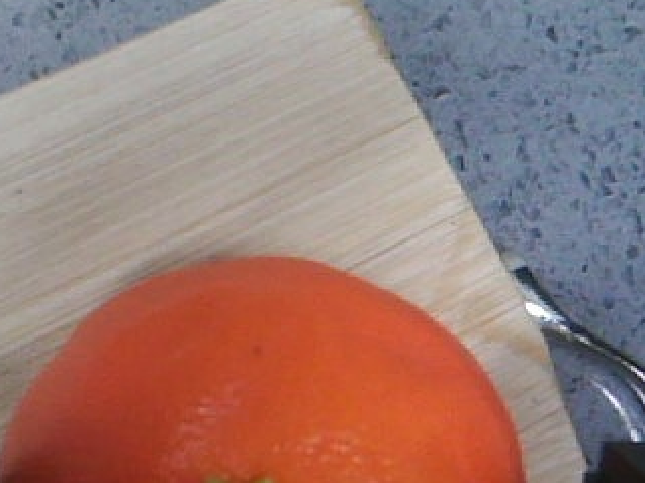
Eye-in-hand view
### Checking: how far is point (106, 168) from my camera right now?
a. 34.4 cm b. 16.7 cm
b

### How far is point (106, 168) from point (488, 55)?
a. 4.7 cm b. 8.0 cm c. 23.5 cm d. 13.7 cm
b

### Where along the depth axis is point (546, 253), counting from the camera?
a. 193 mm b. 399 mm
a

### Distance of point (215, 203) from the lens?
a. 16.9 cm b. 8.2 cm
a

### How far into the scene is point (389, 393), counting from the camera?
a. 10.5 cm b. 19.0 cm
a

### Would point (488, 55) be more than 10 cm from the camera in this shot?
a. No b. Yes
b

